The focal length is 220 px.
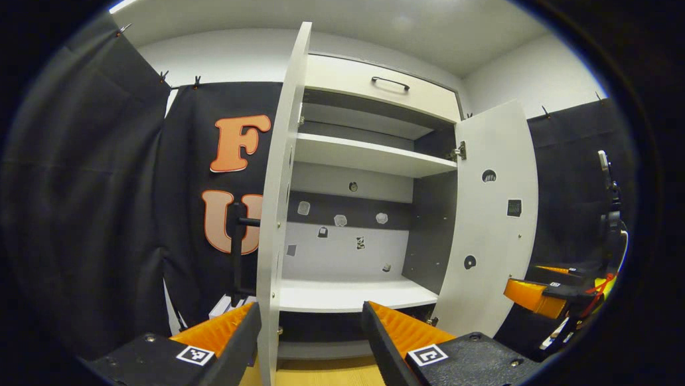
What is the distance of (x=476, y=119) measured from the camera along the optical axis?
54.5 cm

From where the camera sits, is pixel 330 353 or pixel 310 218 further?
pixel 310 218

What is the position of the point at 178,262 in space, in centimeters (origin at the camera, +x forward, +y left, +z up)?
(69.0, 72.5, -35.4)

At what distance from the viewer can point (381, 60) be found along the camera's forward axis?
3.696 feet

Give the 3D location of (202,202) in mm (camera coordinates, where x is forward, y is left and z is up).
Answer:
(749, 581, -40)

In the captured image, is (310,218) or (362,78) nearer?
(362,78)

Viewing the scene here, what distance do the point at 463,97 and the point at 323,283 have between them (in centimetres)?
174.7

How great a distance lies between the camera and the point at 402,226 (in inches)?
39.26

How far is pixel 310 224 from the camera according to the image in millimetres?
901

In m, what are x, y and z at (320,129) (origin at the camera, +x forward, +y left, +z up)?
(0.869, 0.086, 0.310)

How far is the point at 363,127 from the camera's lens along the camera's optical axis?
0.867 meters

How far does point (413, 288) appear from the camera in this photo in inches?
28.15

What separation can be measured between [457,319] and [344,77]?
0.930 meters

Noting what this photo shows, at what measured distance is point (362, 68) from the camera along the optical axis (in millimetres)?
603

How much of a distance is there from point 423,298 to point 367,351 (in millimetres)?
298

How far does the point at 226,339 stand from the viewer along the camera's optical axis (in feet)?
0.250

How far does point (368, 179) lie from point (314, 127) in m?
0.359

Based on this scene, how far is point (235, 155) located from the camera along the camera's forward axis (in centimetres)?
80.1

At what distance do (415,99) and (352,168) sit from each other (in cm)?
46.5

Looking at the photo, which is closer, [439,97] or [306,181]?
[439,97]

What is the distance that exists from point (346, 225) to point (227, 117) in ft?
2.590
